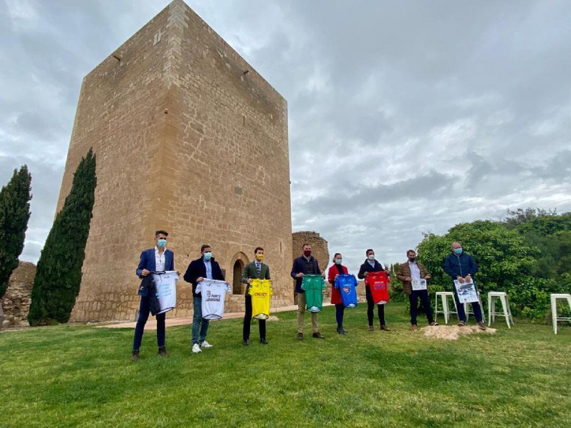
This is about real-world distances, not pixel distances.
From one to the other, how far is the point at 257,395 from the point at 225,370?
3.01 ft

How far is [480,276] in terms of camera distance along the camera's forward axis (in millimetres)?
7898

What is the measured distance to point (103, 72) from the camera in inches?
563

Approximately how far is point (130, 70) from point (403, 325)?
13228mm

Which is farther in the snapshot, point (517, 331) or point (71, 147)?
point (71, 147)

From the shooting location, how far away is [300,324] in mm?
5465

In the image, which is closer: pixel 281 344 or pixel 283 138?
pixel 281 344

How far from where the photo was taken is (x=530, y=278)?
298 inches

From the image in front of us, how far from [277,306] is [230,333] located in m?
8.18

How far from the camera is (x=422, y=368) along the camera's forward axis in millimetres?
3562

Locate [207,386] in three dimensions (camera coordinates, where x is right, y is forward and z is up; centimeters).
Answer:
(-75, 306, -166)

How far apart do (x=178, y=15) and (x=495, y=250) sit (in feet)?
41.8

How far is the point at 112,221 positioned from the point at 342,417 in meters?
10.7

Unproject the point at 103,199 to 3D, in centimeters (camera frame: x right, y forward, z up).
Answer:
(-665, 1164, 53)

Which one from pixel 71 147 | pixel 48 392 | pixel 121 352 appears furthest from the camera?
pixel 71 147

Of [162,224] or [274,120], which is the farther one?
[274,120]

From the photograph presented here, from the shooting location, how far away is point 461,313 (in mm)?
6277

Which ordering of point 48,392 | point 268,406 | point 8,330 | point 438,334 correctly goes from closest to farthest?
point 268,406 → point 48,392 → point 438,334 → point 8,330

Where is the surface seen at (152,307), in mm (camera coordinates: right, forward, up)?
(-1818, 4344, -1278)

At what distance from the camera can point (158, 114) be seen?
424 inches

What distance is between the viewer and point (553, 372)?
3.39 m

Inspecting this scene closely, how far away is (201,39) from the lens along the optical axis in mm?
12461

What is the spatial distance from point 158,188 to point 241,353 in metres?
6.89
